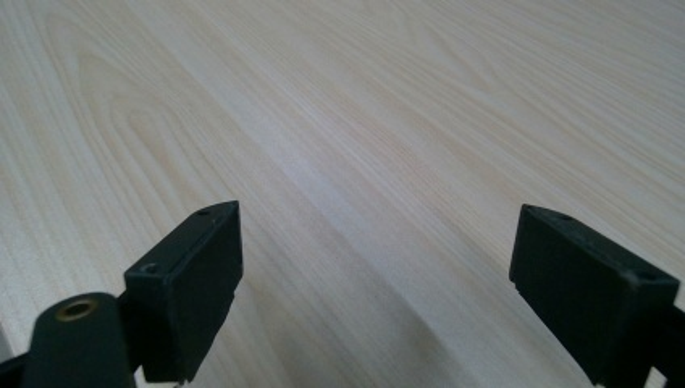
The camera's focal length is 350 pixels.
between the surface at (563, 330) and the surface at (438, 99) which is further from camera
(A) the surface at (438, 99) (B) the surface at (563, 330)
(A)

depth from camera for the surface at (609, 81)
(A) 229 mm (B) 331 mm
(A)

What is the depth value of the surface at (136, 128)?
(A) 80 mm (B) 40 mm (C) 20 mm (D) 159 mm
(D)

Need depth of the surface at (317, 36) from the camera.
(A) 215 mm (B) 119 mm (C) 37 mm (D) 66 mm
(A)

